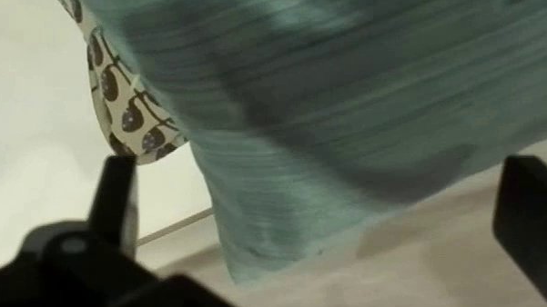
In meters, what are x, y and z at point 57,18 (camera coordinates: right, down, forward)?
(-0.133, -0.083, 0.395)

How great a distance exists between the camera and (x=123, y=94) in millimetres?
297

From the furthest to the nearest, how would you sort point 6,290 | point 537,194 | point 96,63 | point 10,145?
point 10,145 → point 96,63 → point 537,194 → point 6,290

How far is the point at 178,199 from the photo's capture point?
1.502ft

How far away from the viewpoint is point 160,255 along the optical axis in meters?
0.47

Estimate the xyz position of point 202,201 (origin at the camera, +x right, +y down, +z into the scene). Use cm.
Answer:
(-4.9, 3.3, 45.9)

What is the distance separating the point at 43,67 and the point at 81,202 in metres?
0.10

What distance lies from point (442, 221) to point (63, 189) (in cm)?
24.9

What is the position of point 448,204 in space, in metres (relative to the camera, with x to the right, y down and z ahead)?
(0.094, 0.027, 0.383)

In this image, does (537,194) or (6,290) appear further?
(537,194)

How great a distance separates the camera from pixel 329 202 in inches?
6.98

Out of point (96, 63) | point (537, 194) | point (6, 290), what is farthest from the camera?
point (96, 63)

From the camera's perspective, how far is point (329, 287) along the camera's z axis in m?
0.37

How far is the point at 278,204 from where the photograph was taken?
0.18 metres

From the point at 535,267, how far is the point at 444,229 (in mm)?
224

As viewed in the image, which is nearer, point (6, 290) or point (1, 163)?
point (6, 290)

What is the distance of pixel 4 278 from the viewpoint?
0.362 ft

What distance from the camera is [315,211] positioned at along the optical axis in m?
0.18

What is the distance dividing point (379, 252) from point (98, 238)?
27.7cm

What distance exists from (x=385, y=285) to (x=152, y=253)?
7.03 inches

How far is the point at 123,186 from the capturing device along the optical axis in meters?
0.14

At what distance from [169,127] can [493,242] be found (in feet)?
0.57
